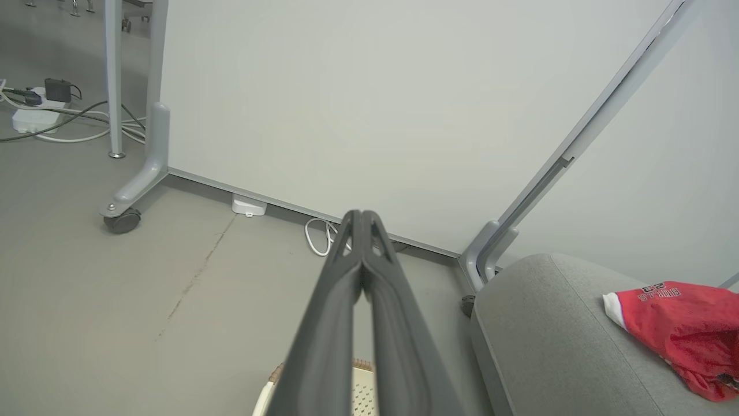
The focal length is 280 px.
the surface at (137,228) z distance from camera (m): 0.64
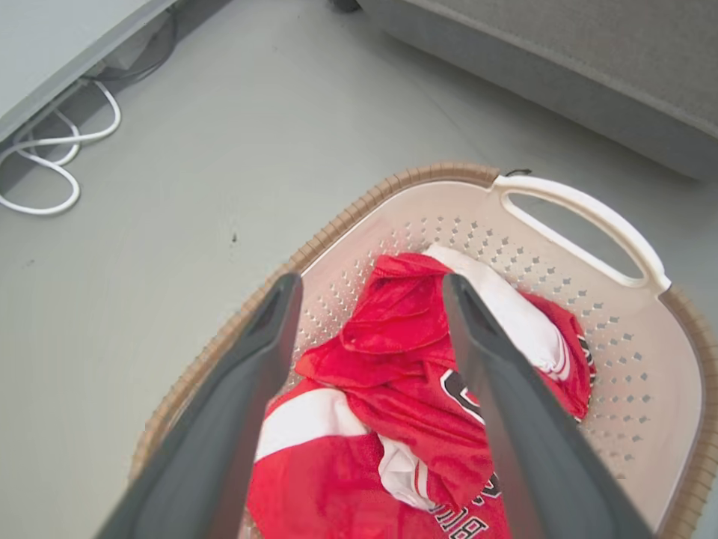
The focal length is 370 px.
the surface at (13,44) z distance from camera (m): 0.40
